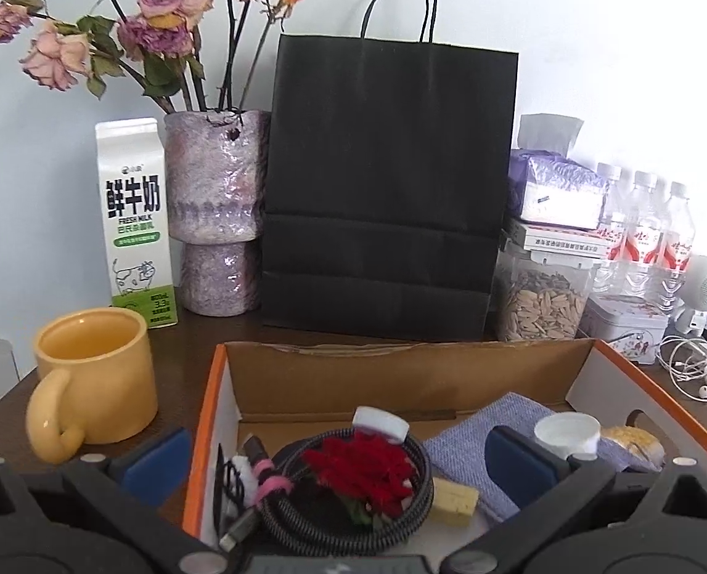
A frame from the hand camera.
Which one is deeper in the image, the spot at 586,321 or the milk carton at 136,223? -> The spot at 586,321 is the farther one.
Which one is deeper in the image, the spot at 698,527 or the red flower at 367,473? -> The red flower at 367,473 is the farther one.
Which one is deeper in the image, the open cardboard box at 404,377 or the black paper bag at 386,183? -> The black paper bag is the farther one.
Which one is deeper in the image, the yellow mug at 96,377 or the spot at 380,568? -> The yellow mug at 96,377 is the farther one.
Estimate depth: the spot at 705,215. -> Roughly 55.3 cm from the viewpoint.
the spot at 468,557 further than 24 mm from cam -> yes
